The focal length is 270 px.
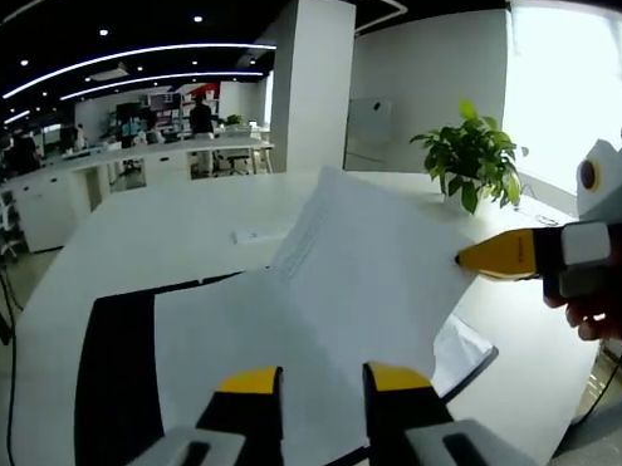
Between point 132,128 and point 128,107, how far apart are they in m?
0.495

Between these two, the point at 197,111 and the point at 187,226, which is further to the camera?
the point at 197,111

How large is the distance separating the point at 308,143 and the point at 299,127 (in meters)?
0.227

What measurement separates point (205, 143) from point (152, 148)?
561mm

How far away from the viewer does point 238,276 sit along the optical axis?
390 millimetres

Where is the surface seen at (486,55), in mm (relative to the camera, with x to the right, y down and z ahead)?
(1715, -1804, 1751)

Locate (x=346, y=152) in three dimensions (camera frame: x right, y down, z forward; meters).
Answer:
(0.537, -1.251, 3.956)

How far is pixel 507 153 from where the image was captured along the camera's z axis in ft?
2.223

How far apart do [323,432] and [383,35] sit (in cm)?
425.4

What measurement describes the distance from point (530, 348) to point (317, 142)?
298.1cm

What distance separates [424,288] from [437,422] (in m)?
0.114

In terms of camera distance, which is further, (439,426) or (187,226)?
(187,226)

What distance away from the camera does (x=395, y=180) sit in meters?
1.189

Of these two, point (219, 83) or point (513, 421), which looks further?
point (219, 83)

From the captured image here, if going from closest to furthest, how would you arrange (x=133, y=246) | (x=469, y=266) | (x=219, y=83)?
(x=469, y=266)
(x=133, y=246)
(x=219, y=83)

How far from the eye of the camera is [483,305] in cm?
34.9

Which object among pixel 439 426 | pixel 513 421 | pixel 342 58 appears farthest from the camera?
pixel 342 58

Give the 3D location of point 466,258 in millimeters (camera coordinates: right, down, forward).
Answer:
(89, 14, 133)

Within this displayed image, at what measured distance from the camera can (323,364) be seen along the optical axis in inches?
9.73

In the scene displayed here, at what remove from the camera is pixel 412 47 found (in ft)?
8.436

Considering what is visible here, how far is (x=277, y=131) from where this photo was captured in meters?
2.973

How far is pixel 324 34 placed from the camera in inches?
93.55

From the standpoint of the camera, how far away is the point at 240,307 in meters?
0.327
